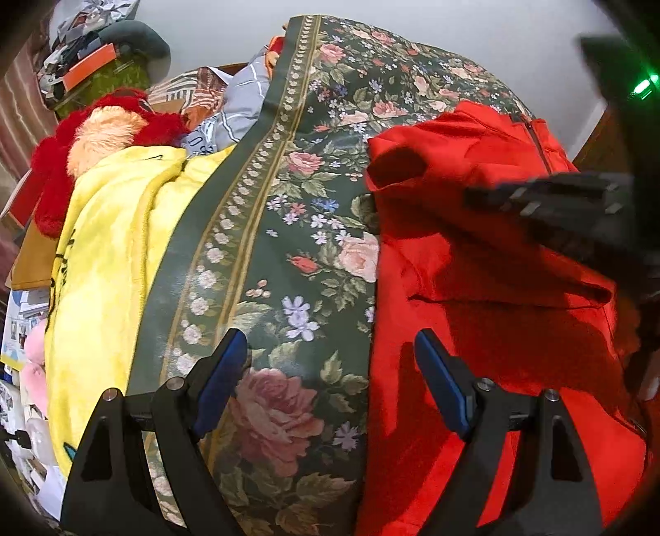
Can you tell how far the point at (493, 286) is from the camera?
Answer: roughly 16.1 centimeters
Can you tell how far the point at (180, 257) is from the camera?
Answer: roughly 14.4 centimeters
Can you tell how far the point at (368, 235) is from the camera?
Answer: roughly 22.0 centimeters
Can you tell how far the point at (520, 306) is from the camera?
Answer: roughly 15.5 centimeters
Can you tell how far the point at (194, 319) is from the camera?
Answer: roughly 13.1 centimeters
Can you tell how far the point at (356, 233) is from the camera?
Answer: roughly 21.8 centimeters
